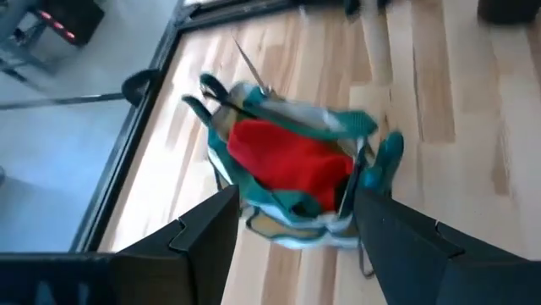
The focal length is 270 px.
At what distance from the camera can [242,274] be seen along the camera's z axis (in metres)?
0.36

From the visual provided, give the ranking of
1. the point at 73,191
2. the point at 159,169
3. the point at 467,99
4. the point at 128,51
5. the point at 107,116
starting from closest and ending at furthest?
1. the point at 467,99
2. the point at 159,169
3. the point at 73,191
4. the point at 107,116
5. the point at 128,51

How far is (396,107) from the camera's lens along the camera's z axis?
38.4 cm

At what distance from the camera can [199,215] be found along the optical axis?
79mm

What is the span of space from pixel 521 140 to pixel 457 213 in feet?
0.37

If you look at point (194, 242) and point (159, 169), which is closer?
point (194, 242)

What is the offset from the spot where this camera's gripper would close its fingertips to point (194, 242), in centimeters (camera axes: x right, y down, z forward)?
(-2.8, 0.1, -4.6)

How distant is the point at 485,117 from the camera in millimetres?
335

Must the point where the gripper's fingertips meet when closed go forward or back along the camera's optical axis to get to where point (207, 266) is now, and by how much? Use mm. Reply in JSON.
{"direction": "back", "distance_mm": 40}

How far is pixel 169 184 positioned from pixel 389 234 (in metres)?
0.45

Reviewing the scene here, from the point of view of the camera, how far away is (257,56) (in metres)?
0.54

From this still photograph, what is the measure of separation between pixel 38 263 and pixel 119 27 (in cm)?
369.7

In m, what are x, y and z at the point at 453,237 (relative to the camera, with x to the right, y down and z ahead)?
(0.044, 0.020, 0.066)

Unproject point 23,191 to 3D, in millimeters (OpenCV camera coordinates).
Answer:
(-2124, 316, 2308)

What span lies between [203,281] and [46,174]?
9.679 ft

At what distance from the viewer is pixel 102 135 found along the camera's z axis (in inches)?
89.55

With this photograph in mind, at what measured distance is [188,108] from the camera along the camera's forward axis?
54.8cm

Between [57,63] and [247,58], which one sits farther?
[57,63]

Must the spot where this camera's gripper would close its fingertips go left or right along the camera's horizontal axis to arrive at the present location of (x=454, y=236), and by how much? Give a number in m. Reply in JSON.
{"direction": "right", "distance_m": 0.034}

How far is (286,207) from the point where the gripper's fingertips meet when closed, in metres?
0.11

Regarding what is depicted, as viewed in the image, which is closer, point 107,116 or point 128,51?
point 107,116

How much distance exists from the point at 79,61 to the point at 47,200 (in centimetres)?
163.3

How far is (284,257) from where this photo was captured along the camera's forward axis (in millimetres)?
353

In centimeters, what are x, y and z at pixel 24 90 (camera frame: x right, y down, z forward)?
(-281.9, -73.5, 308.6)

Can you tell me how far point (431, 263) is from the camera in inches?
2.49

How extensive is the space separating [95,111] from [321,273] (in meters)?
2.77

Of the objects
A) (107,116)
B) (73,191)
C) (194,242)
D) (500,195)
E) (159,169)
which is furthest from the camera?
(107,116)
